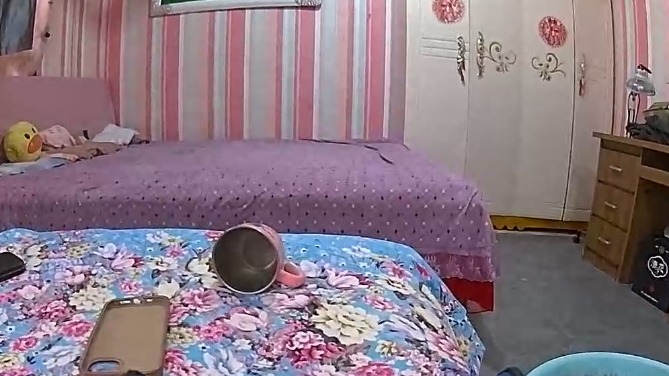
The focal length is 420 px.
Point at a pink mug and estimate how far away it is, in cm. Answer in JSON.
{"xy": [253, 260], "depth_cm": 48.3}
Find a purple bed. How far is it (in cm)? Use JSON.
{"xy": [212, 185], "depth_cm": 119.3}
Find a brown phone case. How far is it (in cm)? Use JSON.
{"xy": [127, 339], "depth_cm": 35.5}
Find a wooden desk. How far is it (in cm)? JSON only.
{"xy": [654, 213], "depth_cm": 157.6}
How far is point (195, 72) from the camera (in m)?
2.864
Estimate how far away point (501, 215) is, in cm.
255.4
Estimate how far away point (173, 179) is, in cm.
126.8
